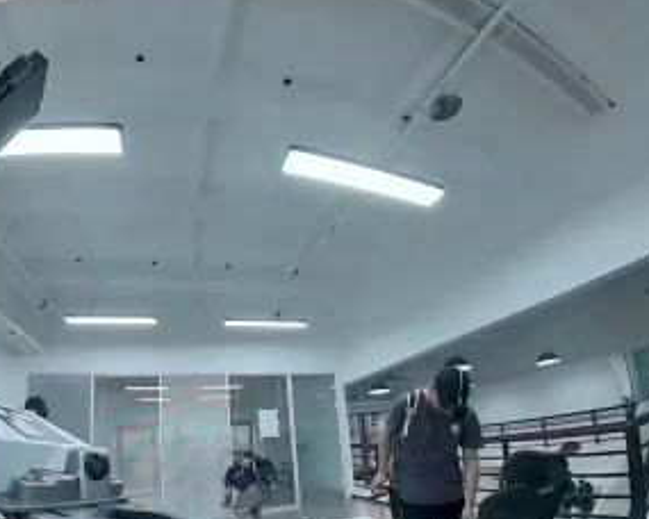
Query: Depth of the person near [436, 451] from the viewer in feet?
Result: About 5.5 ft.
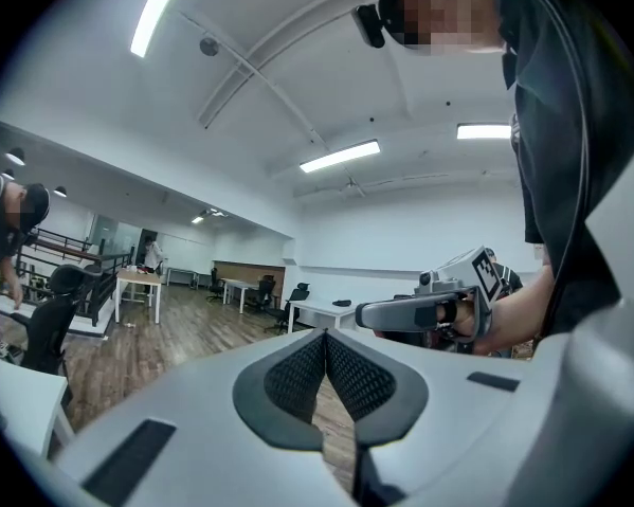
Query: Depth of the surface at [329, 182] from the viewer in feet?
Result: About 11.2 ft.
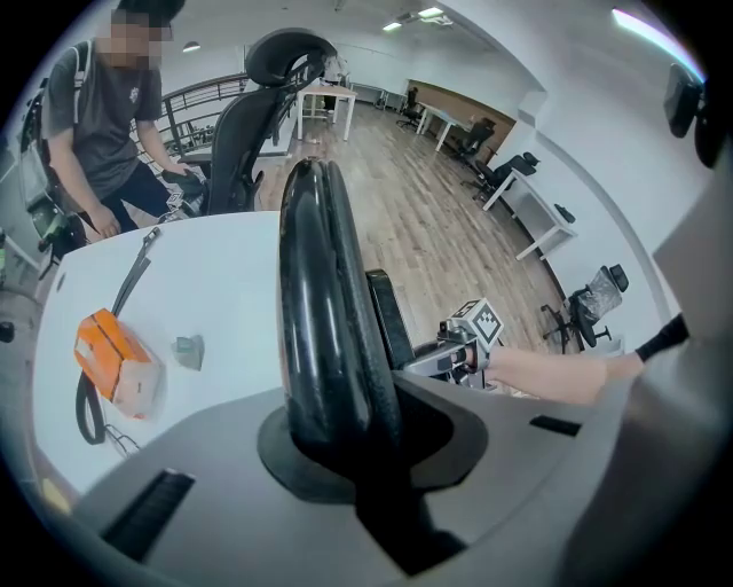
Query: Depth of the surface at [520, 212] from the viewer in feet?
Result: About 7.7 ft.
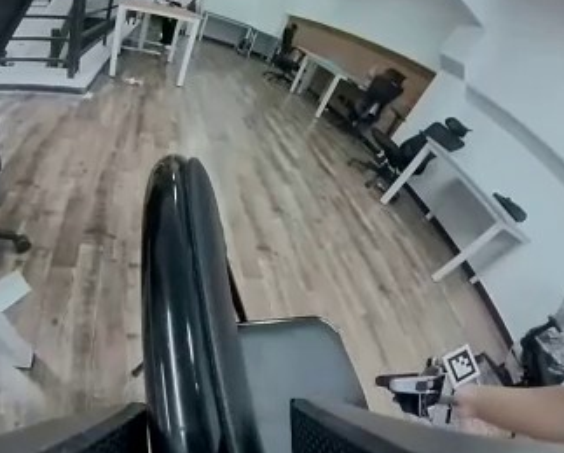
Query: Depth of the surface at [165, 121] from the viewer in feet?
Result: About 6.2 ft.
